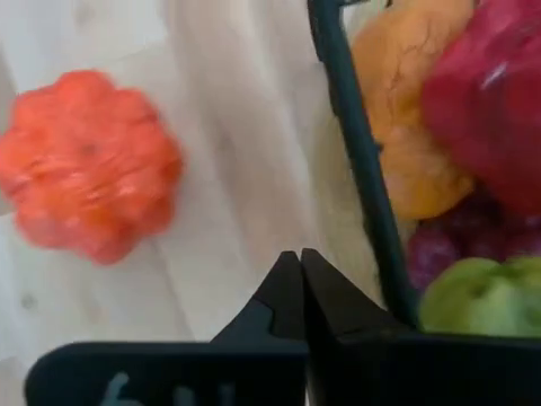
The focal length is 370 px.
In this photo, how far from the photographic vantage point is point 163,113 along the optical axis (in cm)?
19.3

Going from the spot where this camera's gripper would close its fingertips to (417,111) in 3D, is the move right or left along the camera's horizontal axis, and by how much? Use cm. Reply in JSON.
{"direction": "right", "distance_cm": 4.8}

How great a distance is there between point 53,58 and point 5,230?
9.6 cm

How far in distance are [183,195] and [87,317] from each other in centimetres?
8.4

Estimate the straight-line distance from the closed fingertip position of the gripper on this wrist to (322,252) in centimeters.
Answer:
8.7

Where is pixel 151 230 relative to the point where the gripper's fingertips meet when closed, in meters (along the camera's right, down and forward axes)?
(-0.058, -0.007, 0.044)

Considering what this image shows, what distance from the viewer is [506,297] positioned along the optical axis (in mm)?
109

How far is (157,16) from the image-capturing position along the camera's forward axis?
193 mm

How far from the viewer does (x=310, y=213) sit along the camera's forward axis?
194 mm

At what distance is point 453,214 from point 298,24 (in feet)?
0.407

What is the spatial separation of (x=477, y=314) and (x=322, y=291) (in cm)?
6.0

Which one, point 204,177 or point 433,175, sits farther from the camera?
point 204,177

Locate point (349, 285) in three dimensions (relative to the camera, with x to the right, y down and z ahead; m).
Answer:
(0.017, 0.018, 0.080)

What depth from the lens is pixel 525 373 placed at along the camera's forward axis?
0.035 metres

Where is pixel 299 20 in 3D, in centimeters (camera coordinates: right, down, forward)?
(1.5, -9.7, 19.4)

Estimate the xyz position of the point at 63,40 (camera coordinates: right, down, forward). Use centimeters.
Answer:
(-11.1, -8.7, 19.2)

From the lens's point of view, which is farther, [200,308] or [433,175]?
[200,308]

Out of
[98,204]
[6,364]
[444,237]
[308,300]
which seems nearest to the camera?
[308,300]

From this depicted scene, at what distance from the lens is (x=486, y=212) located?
149mm

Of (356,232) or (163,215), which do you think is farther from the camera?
(356,232)

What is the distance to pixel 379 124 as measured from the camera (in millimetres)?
144

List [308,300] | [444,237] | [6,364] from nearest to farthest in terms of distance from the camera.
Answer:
[308,300] → [444,237] → [6,364]

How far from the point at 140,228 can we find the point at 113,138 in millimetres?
37

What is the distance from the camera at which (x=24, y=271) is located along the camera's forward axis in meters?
0.191

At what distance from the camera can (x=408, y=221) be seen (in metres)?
0.161

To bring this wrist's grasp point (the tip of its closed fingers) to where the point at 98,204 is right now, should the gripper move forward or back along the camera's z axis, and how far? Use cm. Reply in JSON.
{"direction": "forward", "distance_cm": 2.5}

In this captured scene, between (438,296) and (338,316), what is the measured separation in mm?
72
